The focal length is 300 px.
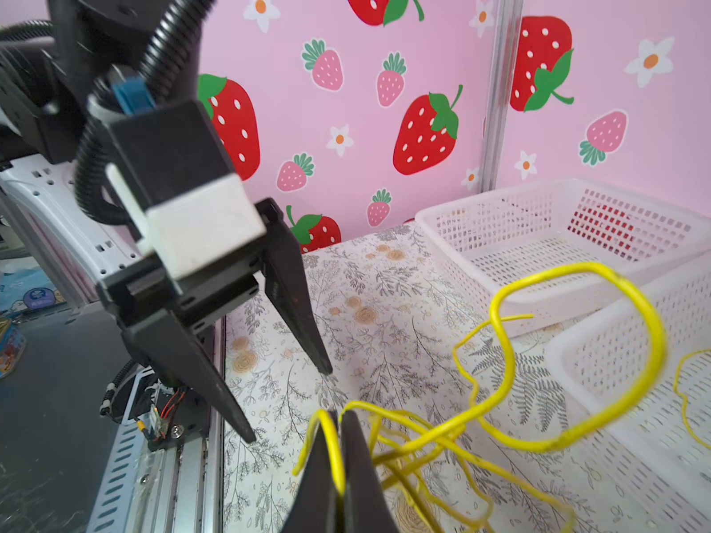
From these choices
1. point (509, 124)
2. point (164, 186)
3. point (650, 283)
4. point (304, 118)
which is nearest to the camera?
point (164, 186)

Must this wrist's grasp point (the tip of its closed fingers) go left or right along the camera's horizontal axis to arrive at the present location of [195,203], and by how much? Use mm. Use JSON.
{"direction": "left", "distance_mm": 42}

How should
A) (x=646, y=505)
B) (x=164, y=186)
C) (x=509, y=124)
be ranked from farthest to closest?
(x=509, y=124), (x=646, y=505), (x=164, y=186)

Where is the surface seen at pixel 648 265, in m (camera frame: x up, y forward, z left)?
(0.002, 0.375, -0.348)

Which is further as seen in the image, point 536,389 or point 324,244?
point 324,244

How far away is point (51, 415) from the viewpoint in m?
0.403

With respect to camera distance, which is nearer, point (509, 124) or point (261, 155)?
point (261, 155)

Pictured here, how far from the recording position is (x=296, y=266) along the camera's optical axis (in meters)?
0.170

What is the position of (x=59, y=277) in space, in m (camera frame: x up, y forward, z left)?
(-0.020, 0.560, 0.587)

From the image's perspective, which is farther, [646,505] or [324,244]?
[324,244]

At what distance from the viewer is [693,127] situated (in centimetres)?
46.7

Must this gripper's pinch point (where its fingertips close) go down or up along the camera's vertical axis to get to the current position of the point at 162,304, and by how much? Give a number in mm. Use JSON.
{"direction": "up", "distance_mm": 28}

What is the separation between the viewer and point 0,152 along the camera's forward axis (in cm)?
30.0

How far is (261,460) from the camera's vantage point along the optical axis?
1.112 ft

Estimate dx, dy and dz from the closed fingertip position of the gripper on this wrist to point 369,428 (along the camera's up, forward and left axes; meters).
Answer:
(-0.129, 0.260, -0.021)

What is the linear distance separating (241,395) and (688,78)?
0.773 m

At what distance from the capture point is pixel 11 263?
598 millimetres

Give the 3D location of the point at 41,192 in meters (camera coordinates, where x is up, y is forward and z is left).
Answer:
(0.077, 0.310, 0.350)

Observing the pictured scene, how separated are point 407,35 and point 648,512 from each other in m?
0.743

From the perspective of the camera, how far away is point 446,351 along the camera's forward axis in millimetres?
434

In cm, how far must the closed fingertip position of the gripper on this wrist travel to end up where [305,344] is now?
8.5

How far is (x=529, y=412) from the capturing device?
355 millimetres

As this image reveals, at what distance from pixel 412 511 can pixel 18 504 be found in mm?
430

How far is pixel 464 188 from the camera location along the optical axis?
852mm

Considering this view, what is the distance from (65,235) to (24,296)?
0.444 meters

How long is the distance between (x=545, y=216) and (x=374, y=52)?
46.8 centimetres

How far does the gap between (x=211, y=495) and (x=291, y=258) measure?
0.297 meters
